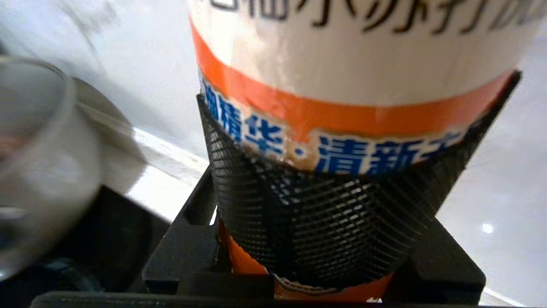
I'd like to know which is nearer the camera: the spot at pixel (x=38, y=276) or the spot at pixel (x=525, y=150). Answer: The spot at pixel (x=525, y=150)
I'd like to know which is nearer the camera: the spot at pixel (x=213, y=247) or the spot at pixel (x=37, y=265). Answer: The spot at pixel (x=213, y=247)
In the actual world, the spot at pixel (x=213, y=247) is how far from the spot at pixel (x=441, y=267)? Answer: Approx. 0.066 m
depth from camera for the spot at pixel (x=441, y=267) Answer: Approx. 0.078 m
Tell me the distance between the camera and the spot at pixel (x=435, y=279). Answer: Approx. 0.075 m
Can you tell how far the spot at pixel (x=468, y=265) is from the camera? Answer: Approx. 0.079 m
